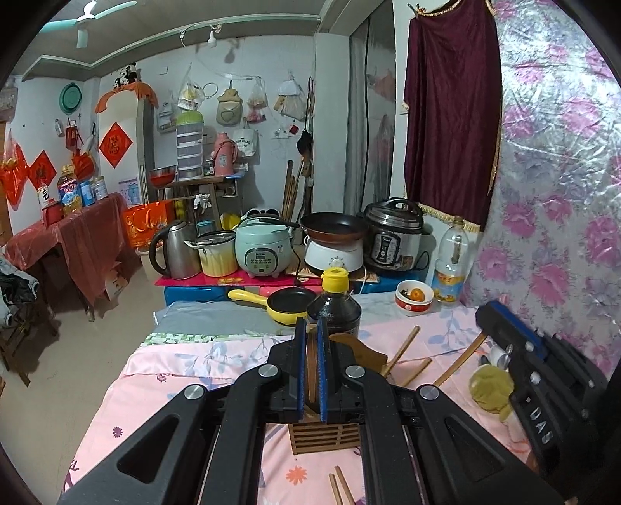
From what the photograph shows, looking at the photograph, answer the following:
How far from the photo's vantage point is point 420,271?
945mm

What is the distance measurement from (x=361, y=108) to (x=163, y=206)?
1.89m

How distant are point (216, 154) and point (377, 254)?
1.56 metres

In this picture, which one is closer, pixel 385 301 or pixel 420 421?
pixel 420 421

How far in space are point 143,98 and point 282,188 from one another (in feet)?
5.65

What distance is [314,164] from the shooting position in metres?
2.03

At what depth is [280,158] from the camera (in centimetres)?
212.1

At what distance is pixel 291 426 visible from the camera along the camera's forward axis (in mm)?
258

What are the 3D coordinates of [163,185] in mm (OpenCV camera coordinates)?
(-1234, -655, 1634)

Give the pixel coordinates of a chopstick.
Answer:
(311, 361)

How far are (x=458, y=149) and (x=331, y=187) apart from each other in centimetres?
156.2

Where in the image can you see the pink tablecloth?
(186,373)

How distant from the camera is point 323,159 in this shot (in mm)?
2017

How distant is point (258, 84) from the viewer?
5.663 feet

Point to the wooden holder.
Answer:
(324, 437)

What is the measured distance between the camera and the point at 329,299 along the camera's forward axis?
0.30m

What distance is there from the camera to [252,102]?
180.4 cm

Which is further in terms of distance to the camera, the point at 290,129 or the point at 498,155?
the point at 290,129

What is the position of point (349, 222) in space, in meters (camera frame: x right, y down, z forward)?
(0.146, -0.164, 0.923)

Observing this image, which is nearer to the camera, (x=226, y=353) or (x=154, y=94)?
(x=226, y=353)
